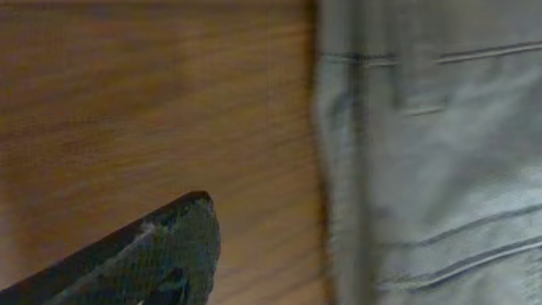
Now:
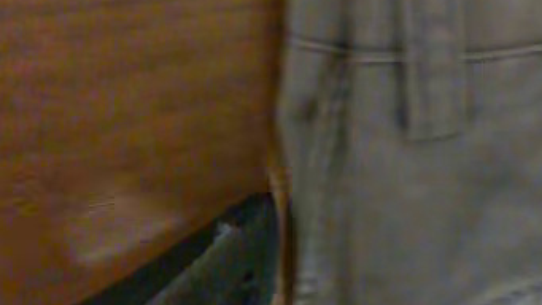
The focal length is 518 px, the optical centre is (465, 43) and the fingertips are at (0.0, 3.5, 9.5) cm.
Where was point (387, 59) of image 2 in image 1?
[384, 63]
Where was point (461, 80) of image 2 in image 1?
[437, 75]
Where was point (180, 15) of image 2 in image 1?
[241, 42]
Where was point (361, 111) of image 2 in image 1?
[371, 102]
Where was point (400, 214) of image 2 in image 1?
[399, 172]
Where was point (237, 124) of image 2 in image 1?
[286, 117]
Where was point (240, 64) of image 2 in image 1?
[285, 74]
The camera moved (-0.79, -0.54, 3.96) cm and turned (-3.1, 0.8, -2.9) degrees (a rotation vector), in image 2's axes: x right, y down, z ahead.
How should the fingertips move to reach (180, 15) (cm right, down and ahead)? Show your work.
Same point in image 1: (241, 42)
Lens distortion: small
Without the rotation = (241, 42) rotated by (3.1, -0.8, 2.9) degrees = (233, 2)
Shift in x = 233 - 180 = 53 px
Pixels from centre = 233 - 465 = -232 px
Depth = (focal length * move right - pixels from centre * move ahead) / shift = (518 * (-0.79) - (-232) * 3.96) / 53 = (-409.22 - (-918.72)) / 53 = 509.5 / 53 = 9.6 cm
Right of the camera = (x - centre x) * depth / focal length = (180 - 465) * 9.6 / 518 = -5.3 cm
Down from the camera = (y - centre y) * depth / focal length = (15 - 43) * 9.6 / 518 = -0.5 cm
Offset = (right, down, depth) - fingertips = (-5.3, -0.5, 9.6) - (0.0, 3.5, 9.5) = (-5.3, -4.0, 0.1) cm
Between the fingers? no
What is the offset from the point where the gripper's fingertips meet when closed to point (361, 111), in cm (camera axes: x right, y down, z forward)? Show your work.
Same point in image 1: (371, 102)
Lens distortion: small
Without the rotation = (371, 102) rotated by (3.1, -0.8, 2.9) degrees = (362, 69)
Shift in y = 69 - 111 = -42 px
Pixels from centre = 69 - 43 = 26 px
Depth = (focal length * move down - pixels from centre * move ahead) / shift = (518 * (-0.54) - 26 * 3.96) / (-42) = (-279.72 - 102.96) / (-42) = -382.68 / (-42) = 9.1 cm
Right of the camera = (x - centre x) * depth / focal length = (361 - 465) * 9.1 / 518 = -1.8 cm
Down from the camera = (y - centre y) * depth / focal length = (111 - 43) * 9.1 / 518 = 1.2 cm
Offset = (right, down, depth) - fingertips = (-1.8, 1.2, 9.1) - (0.0, 3.5, 9.5) = (-1.8, -2.3, -0.4) cm
Between the fingers? no
